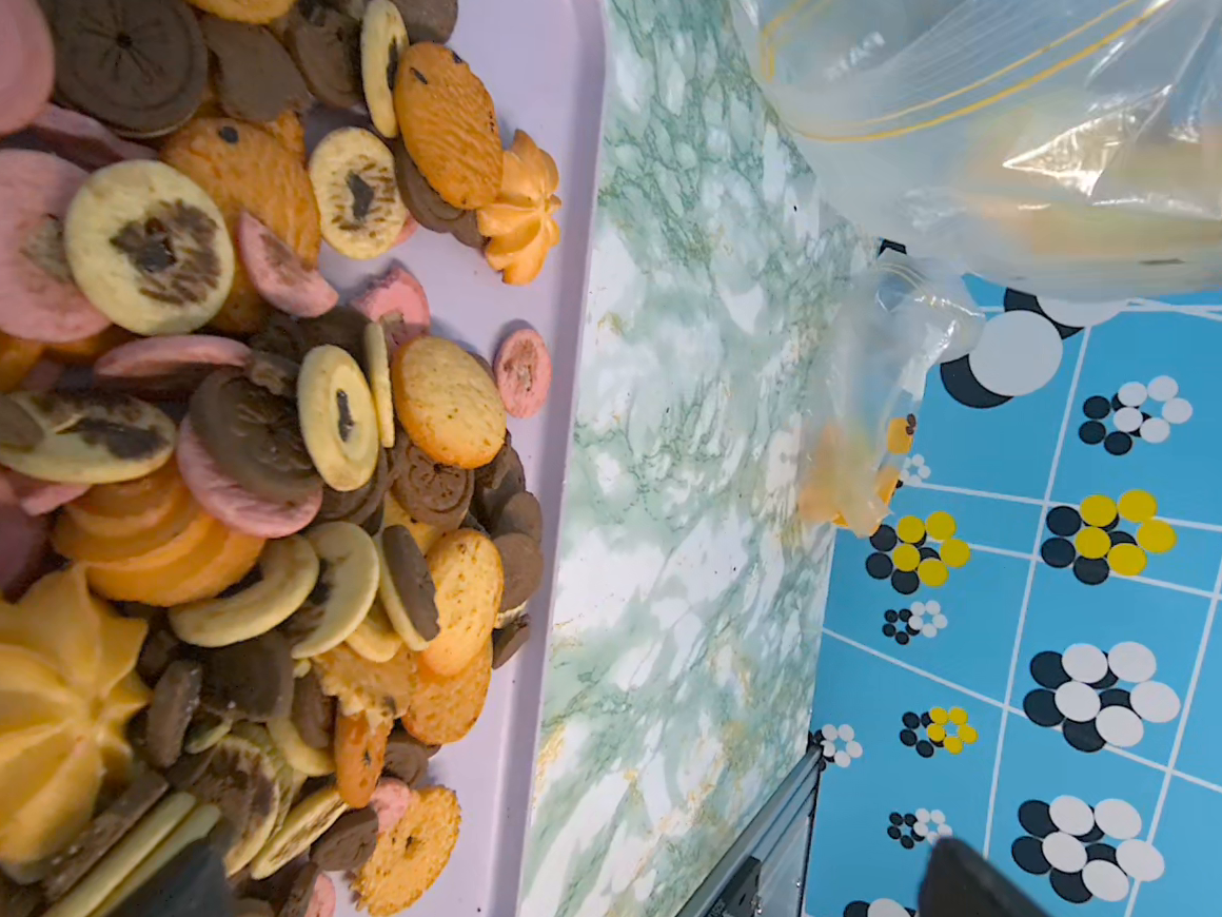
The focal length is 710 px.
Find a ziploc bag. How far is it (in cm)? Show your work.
Position in the image: (918, 323)
Opposite edges: (817, 365), (916, 416)
Span in pixels = sqrt((916 - 817)^2 + (416 - 365)^2) = 111 px
Physical span: about 8.6 cm
Depth = focal length * physical span / span in pixels = 710 * 8.6 / 111 = 55.0 cm
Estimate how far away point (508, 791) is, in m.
0.303
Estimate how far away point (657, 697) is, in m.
0.431
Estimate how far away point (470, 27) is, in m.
0.225
